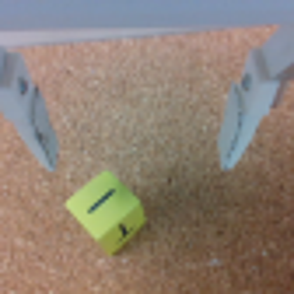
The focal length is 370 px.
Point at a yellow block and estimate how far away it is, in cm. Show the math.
Pixel: (106, 211)
Edges: (87, 230), (127, 191)
Apparent span = sqrt((127 - 87)**2 + (230 - 191)**2) = 56 px
Physical span ~ 3.2 cm
Distance from the camera = focal length * physical span / apparent span = 370 * 3.2 / 56 = 21.1 cm
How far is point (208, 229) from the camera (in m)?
0.24
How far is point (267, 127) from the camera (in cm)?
27.8
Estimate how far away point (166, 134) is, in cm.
28.4
